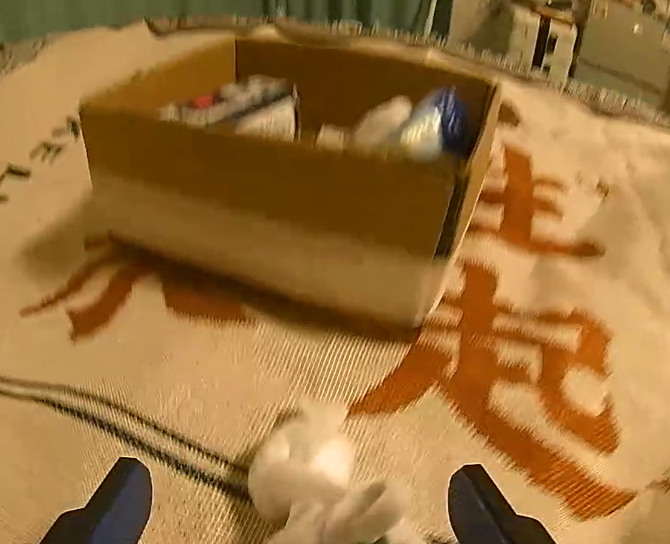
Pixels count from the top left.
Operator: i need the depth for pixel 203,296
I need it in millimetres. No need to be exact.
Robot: Approximately 250 mm
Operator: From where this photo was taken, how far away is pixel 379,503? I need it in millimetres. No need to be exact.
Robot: Approximately 129 mm
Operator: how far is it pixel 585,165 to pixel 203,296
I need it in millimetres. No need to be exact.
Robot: Approximately 387 mm
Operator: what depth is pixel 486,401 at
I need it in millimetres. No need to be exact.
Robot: Approximately 226 mm
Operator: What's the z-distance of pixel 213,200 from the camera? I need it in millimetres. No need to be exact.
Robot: Approximately 224 mm
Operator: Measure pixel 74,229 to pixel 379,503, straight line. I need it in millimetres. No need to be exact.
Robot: Approximately 319 mm
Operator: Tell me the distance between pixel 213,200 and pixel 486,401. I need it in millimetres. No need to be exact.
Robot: Approximately 170 mm
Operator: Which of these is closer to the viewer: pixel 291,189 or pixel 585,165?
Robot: Pixel 291,189
